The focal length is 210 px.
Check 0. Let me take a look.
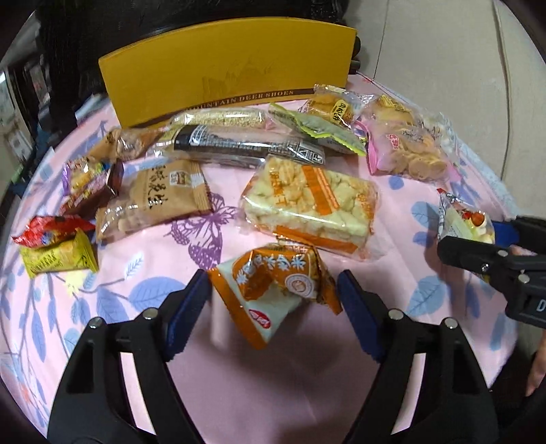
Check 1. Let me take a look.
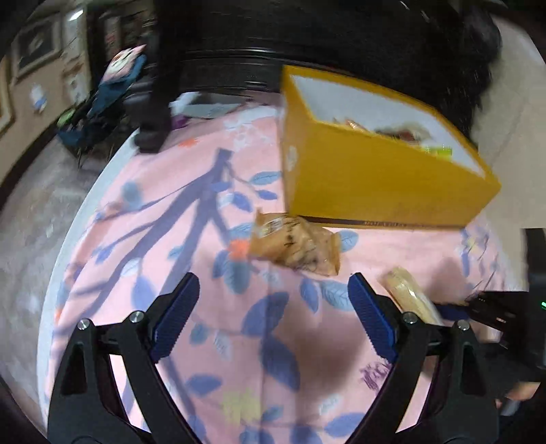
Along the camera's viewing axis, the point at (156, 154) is 0.278 metres out.
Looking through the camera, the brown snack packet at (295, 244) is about 0.175 metres away.
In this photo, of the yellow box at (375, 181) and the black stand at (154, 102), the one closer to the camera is the yellow box.
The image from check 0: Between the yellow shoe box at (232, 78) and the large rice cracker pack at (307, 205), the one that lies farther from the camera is the yellow shoe box.
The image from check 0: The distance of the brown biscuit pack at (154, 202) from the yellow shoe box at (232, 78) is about 0.174 metres.
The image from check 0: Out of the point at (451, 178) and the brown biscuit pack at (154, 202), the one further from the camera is the point at (451, 178).
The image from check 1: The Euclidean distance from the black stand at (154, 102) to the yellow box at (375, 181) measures 0.301 metres.
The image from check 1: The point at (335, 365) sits 0.139 metres from the camera.
